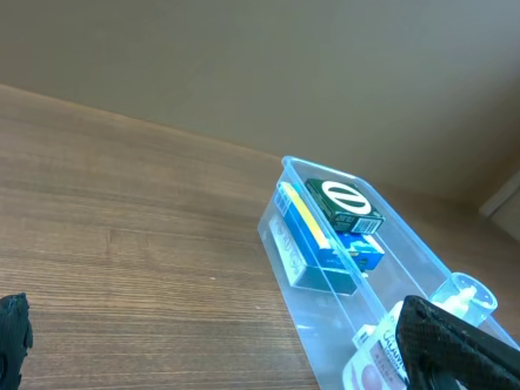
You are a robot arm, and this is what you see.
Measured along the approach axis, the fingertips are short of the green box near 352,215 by 25.7 cm.
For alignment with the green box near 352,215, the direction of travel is right.
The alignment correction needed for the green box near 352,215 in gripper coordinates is 13.6 cm right and 12.8 cm down.
